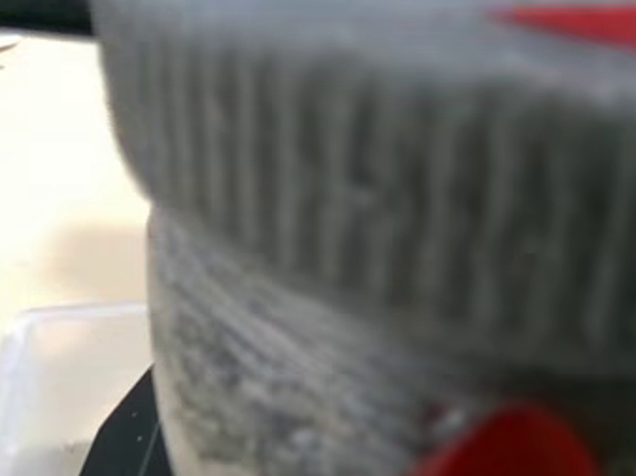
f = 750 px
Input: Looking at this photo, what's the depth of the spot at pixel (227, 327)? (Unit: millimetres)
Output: 64 mm
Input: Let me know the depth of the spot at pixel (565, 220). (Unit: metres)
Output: 0.050 m
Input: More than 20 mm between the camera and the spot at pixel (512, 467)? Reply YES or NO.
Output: YES
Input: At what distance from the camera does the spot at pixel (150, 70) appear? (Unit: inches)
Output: 2.4 in
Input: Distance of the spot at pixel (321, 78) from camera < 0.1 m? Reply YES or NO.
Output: YES
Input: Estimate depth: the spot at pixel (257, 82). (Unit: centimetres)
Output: 5.5 cm
